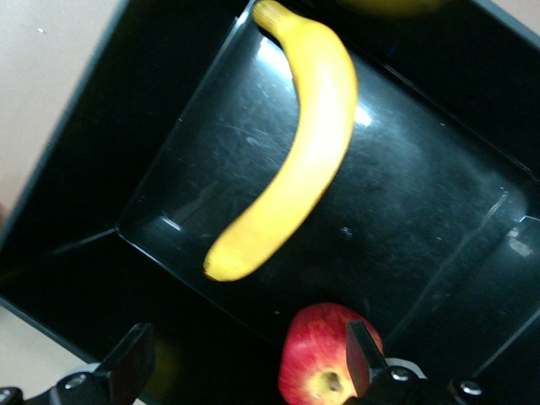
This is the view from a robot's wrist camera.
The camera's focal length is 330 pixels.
> How far off is the apple at pixel <314, 371> from the fingertips in each gripper direction? (Unit: centimeters)
right by 3.6 cm, down by 4.2 cm, forward by 3.2 cm
> How far off is the banana at pixel <321, 65> from the fingertips in each gripper direction? (Unit: centimeters)
right by 3.9 cm, up by 14.2 cm, forward by 4.1 cm
